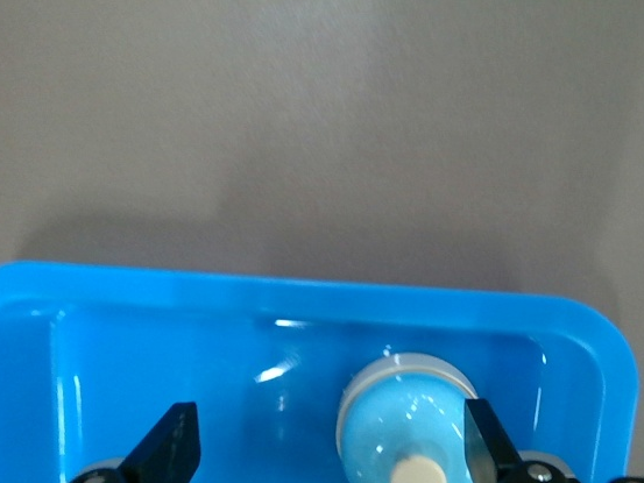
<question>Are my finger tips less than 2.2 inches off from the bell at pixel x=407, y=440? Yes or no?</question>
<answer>yes</answer>
